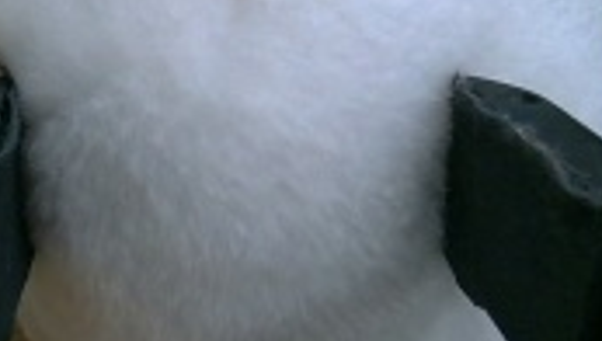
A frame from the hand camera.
Depth reading at pixel (394, 224)?

9.5 centimetres

Give me the depth of pixel (12, 92).

9.0 centimetres

How far is pixel (168, 22) from pixel (12, 92)?

2.2 centimetres

